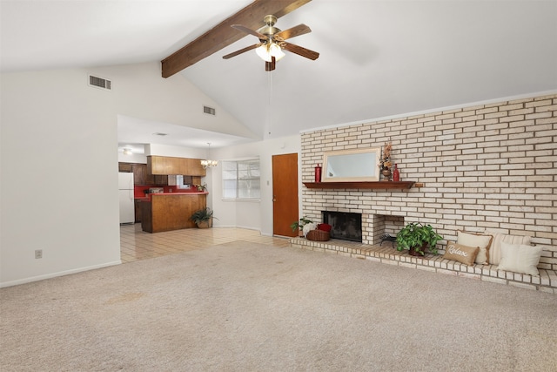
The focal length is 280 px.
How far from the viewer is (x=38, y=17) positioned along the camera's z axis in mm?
2160

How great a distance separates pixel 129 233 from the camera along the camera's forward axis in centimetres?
709

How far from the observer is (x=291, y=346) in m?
2.00

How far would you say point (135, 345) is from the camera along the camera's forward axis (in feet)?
6.68

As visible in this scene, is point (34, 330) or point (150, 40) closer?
point (34, 330)

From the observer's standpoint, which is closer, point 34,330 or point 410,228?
point 34,330

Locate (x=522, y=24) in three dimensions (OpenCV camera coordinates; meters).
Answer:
(2.38, -1.57, 2.75)

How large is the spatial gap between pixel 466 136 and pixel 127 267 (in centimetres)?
511

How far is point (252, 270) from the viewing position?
3.81 m

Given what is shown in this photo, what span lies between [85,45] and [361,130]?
4080mm

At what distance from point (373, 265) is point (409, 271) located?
477 millimetres

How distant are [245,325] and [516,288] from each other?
2976 mm

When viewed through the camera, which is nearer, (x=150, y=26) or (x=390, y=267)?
(x=150, y=26)

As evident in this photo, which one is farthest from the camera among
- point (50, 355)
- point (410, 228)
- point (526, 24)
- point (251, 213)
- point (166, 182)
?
point (166, 182)

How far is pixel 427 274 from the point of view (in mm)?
3578

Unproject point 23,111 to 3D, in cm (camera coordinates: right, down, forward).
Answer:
(-310, -90, 342)

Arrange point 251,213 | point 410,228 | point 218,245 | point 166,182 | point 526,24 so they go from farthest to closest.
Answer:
point 166,182 → point 251,213 → point 218,245 → point 410,228 → point 526,24

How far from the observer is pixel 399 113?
451cm

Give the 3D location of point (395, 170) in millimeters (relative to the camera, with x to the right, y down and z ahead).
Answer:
(1842, -246, 4430)

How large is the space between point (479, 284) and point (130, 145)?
8.02 metres

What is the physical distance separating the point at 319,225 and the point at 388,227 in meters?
1.21

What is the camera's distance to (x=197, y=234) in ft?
22.3

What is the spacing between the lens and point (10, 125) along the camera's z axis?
334 cm
